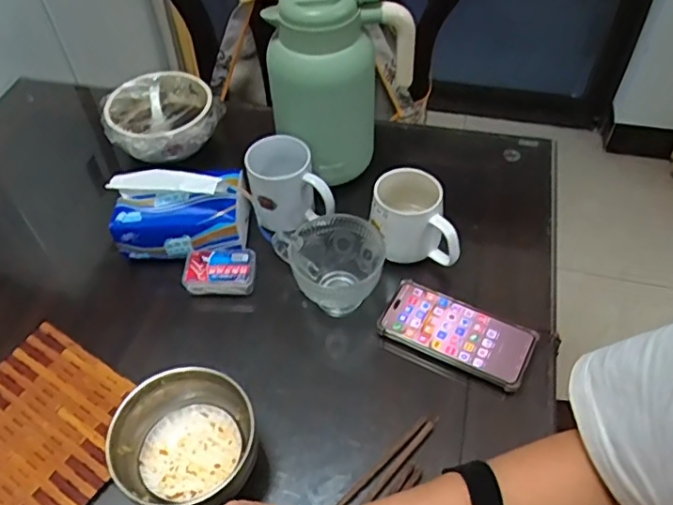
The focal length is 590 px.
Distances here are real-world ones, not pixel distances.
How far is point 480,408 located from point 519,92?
162.0cm

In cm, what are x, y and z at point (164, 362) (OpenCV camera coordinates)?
(-19.5, 12.5, 66.7)

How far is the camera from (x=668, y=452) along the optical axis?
0.310 meters

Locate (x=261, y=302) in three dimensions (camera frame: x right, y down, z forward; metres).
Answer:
(-0.098, 0.066, 0.776)

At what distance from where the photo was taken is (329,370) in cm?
66.3

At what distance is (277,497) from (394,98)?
860 millimetres

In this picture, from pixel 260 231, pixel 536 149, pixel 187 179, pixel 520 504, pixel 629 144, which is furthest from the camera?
pixel 629 144

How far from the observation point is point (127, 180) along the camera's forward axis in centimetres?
73.9

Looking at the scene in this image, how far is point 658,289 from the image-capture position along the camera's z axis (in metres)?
1.728

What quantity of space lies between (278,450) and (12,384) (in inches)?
12.30

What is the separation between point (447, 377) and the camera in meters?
0.671

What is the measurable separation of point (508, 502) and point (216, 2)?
1026 millimetres

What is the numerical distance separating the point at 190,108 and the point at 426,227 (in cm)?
44.5

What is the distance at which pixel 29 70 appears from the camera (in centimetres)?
167.4

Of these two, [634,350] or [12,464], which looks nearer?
[634,350]

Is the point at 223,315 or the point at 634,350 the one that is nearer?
the point at 634,350

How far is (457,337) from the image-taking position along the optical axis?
665 mm

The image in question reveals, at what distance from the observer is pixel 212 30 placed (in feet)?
3.879

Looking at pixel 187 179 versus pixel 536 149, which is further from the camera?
pixel 536 149

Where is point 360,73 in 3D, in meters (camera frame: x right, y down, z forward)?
(0.030, -0.225, 0.747)

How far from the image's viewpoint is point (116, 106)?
0.885 m

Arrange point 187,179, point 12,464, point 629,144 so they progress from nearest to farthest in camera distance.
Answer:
point 12,464
point 187,179
point 629,144

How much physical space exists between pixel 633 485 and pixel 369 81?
0.581 m
